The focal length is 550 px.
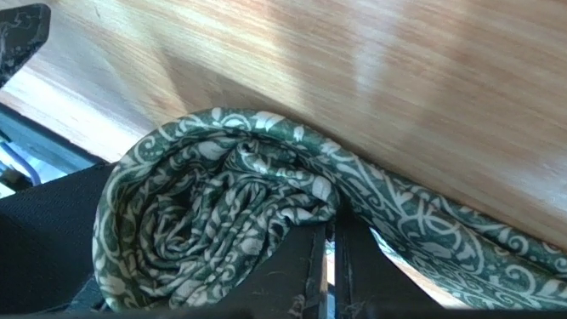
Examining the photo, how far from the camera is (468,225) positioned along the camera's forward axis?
108 millimetres

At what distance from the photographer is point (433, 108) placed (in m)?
0.084

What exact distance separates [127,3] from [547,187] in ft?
0.292

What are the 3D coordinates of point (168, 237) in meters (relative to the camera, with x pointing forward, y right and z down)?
(0.139, -0.028, 0.019)

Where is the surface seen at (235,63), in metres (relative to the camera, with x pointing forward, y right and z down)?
(0.111, -0.009, -0.019)

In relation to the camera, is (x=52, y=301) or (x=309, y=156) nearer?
(x=309, y=156)

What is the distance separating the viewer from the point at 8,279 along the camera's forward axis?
0.670 feet

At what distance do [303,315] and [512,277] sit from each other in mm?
48

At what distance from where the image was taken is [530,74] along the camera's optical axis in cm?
6.4

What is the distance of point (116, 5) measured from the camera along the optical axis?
0.121 m

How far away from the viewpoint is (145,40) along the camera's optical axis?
12.9 centimetres

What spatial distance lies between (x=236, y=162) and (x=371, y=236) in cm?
3.8

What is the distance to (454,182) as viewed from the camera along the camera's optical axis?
4.03 inches

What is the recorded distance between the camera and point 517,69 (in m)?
0.065

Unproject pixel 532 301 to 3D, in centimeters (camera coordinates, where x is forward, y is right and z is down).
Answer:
(10.0, 4.7, 2.7)

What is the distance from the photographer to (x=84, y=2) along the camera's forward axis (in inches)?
5.11

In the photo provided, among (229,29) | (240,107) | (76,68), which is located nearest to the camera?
(229,29)

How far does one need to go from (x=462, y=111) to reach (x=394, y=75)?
0.038 ft

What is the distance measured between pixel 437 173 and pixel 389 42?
36mm

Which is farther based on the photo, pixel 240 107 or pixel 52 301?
pixel 52 301

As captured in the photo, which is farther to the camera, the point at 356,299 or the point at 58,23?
the point at 58,23

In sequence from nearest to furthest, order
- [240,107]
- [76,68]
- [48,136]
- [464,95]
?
[464,95]
[240,107]
[76,68]
[48,136]

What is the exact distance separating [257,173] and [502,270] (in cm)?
5.8
